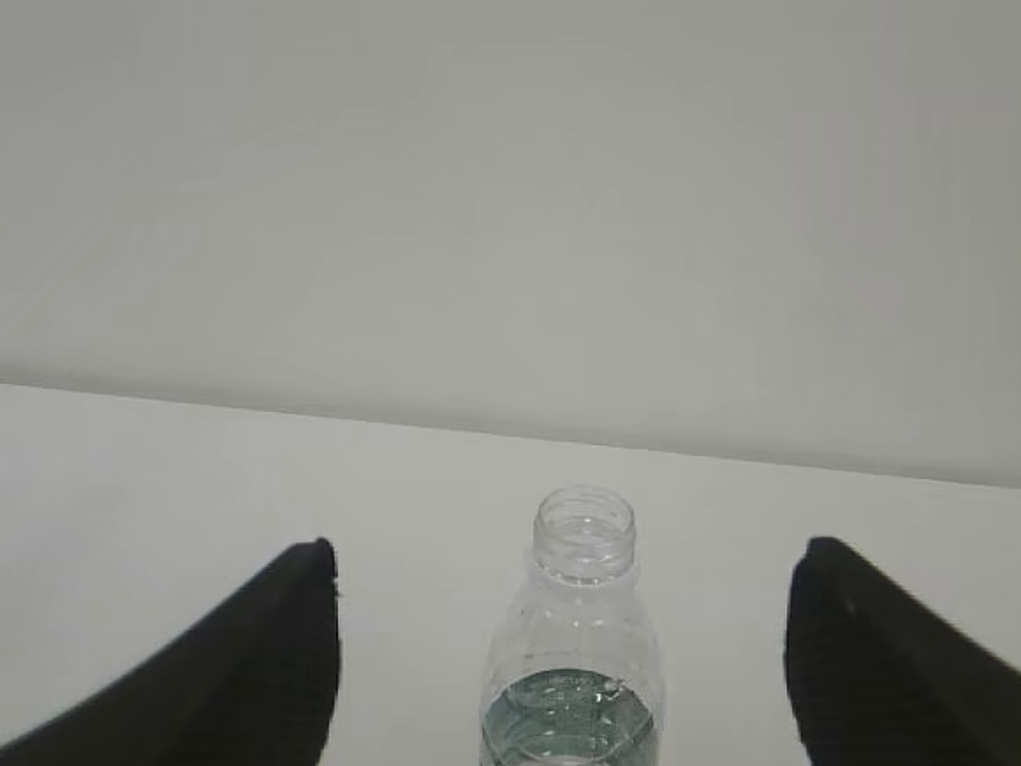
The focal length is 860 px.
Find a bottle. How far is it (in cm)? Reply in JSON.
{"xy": [572, 698], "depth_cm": 26.1}
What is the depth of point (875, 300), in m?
0.55
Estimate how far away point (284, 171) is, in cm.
53.5
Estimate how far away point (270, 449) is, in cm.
57.5
